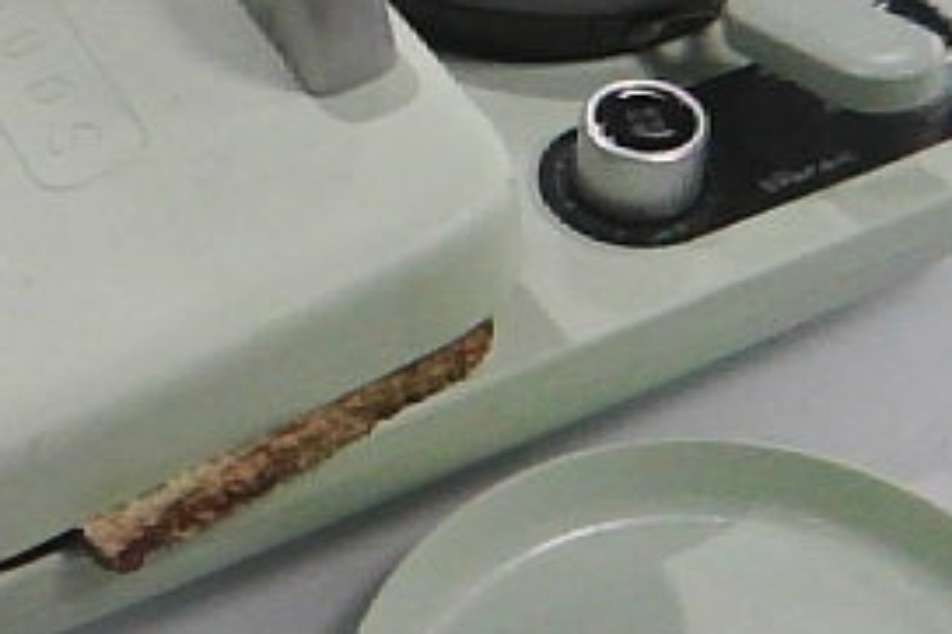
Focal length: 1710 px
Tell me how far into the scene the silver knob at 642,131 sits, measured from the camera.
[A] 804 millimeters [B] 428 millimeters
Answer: B
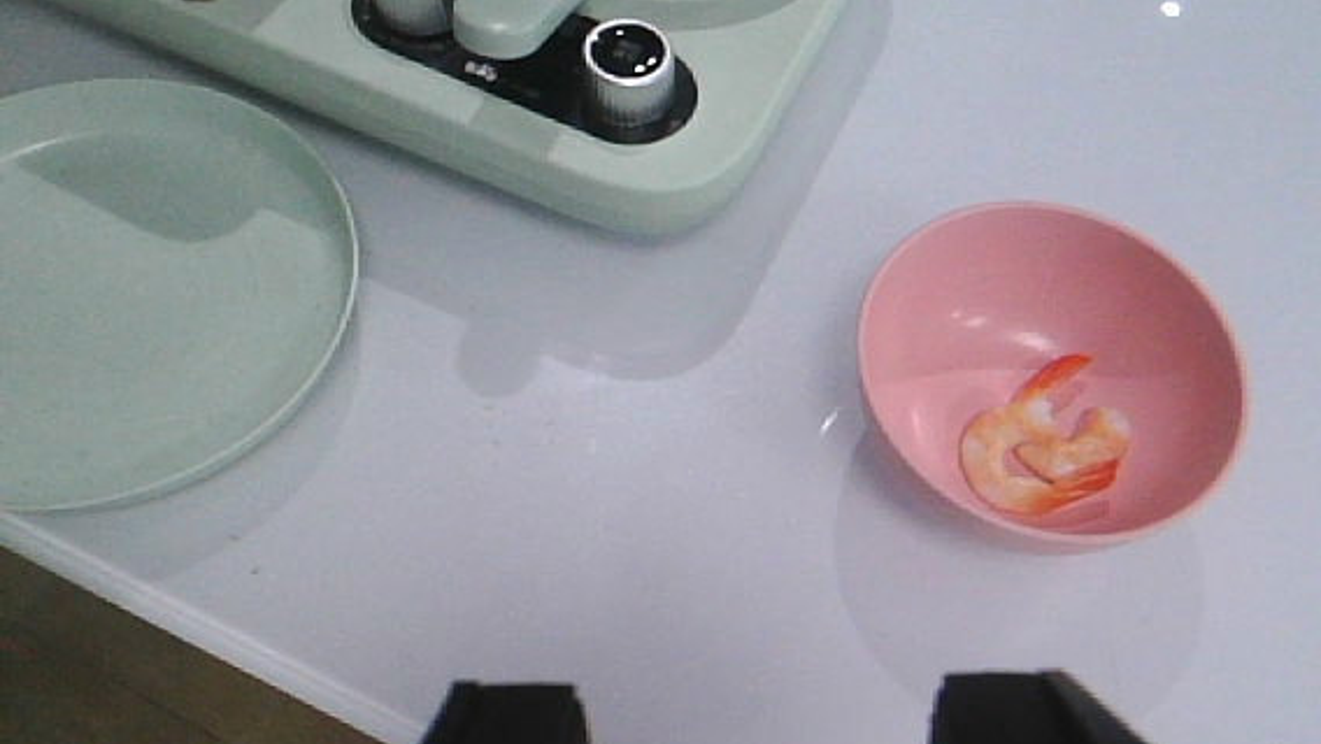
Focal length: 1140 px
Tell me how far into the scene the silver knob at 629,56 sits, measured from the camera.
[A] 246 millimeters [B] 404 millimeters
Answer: B
